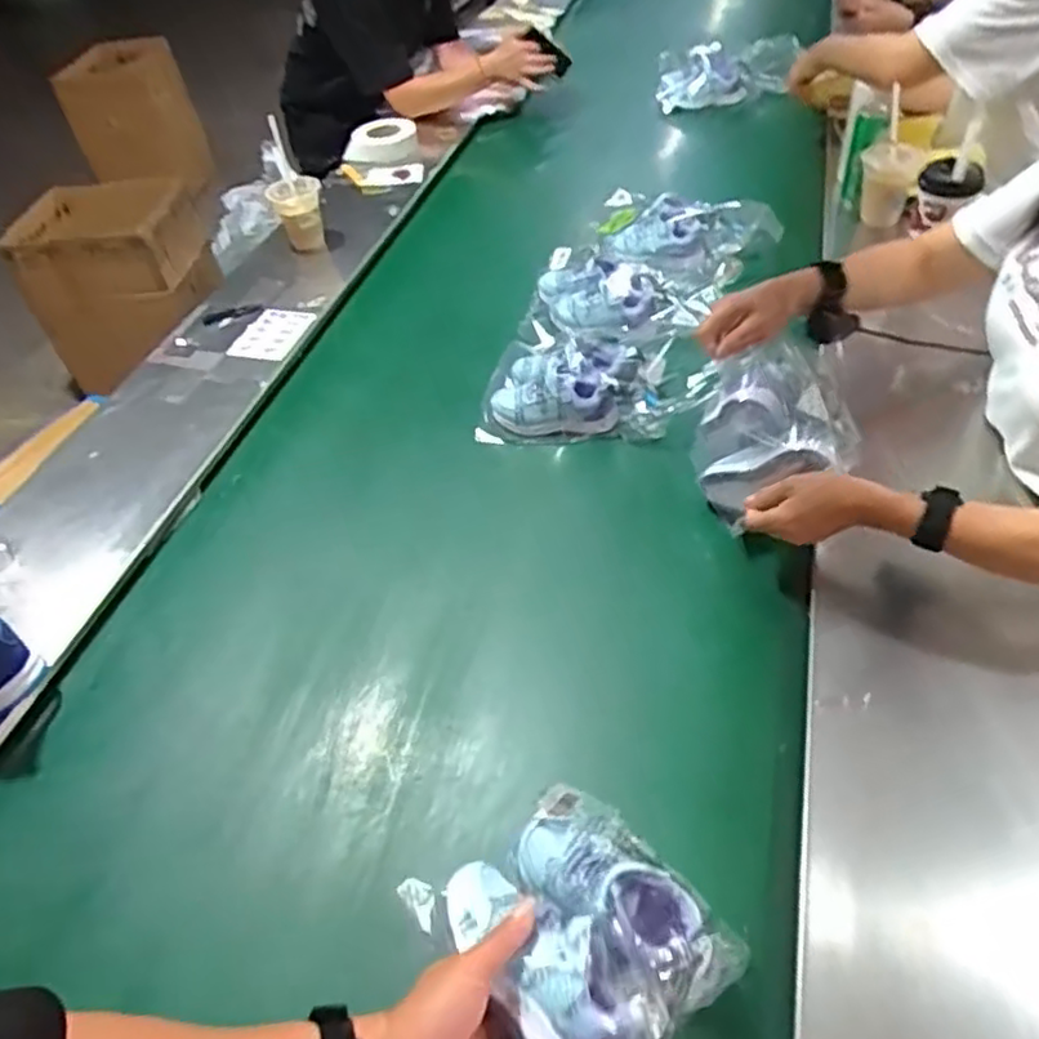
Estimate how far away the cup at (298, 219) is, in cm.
143.4
